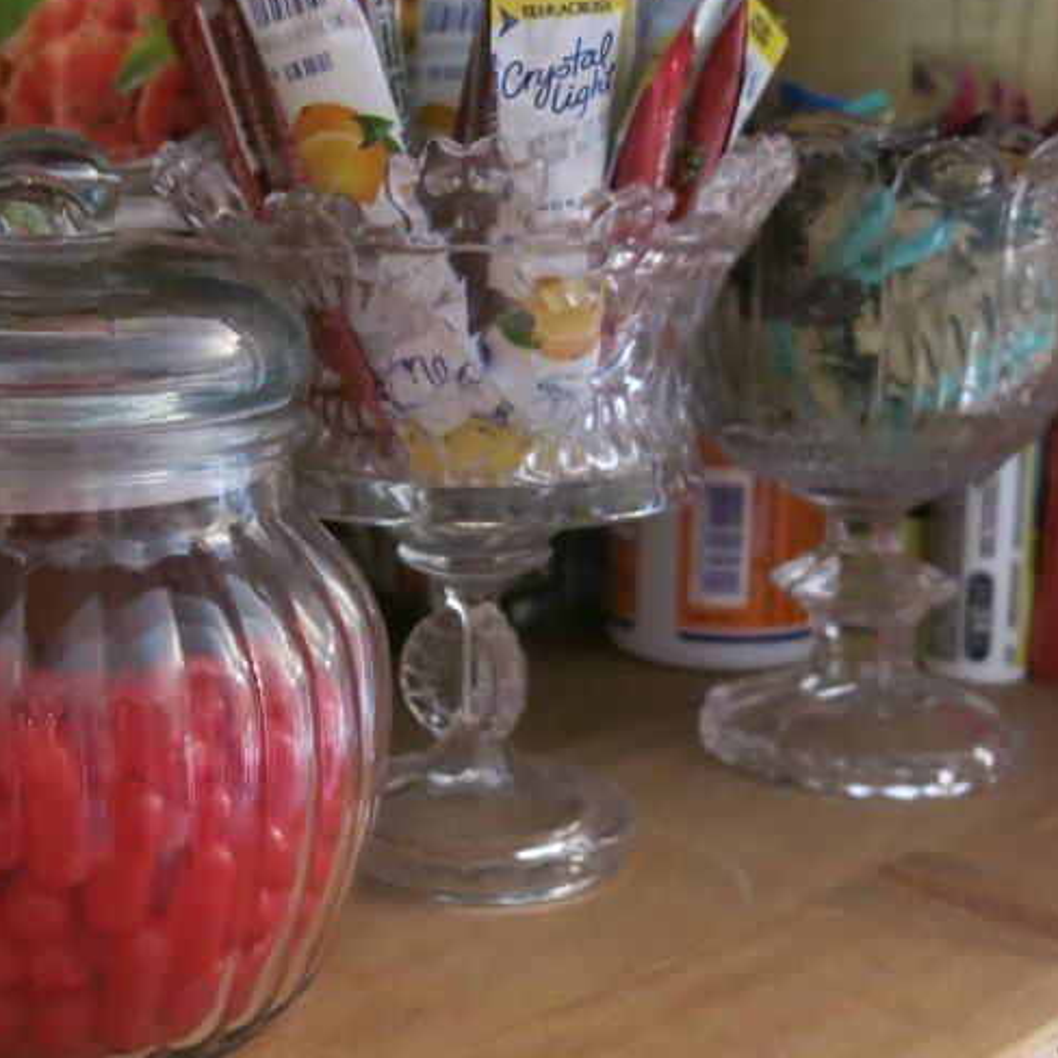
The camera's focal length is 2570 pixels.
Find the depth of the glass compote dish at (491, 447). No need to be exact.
53cm.
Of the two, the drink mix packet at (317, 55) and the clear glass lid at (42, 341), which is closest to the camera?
The clear glass lid.
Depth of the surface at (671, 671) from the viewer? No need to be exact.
71cm.
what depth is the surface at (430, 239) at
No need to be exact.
52cm.
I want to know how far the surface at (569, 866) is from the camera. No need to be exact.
55cm.
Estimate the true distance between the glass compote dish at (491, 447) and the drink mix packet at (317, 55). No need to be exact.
9cm.
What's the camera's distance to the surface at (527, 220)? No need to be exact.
52cm.
